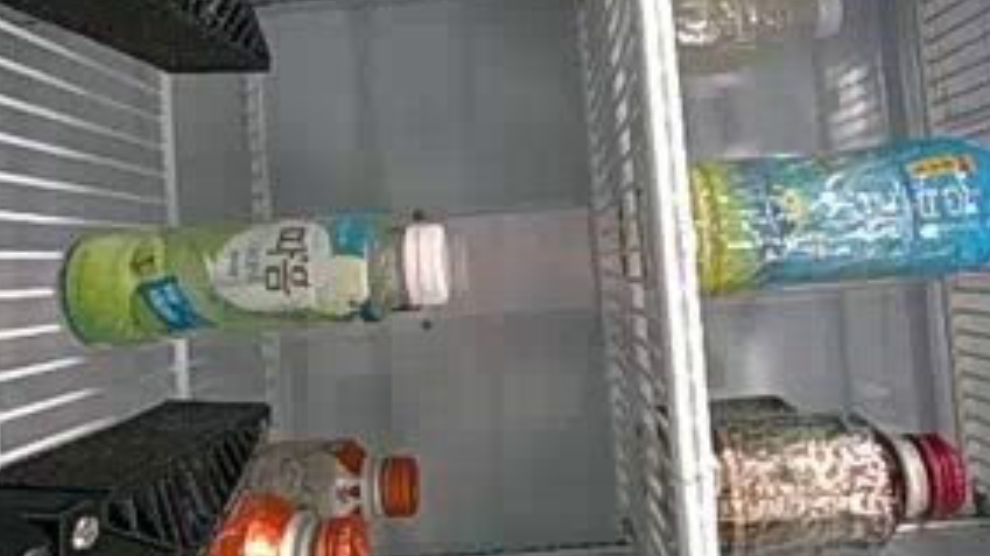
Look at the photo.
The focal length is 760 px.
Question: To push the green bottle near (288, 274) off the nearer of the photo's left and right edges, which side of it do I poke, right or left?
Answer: right

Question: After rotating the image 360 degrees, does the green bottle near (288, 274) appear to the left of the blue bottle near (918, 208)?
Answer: yes

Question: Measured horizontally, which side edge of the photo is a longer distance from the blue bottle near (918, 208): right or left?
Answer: left

